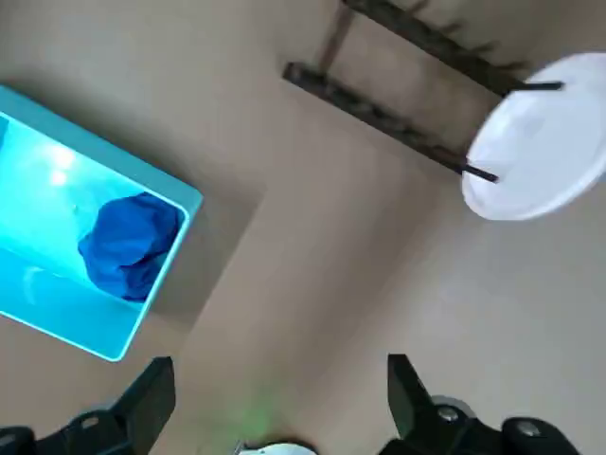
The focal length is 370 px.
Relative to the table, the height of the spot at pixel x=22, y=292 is 6.0 cm.
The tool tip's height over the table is 36.4 cm.
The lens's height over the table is 49.3 cm.
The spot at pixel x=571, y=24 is 0.0 cm above the table.
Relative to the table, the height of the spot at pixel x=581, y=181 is 18.7 cm.
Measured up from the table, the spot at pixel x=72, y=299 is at 3.6 cm.
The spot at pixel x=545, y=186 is 14.8 cm above the table.
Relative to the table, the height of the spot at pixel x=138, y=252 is 7.0 cm.
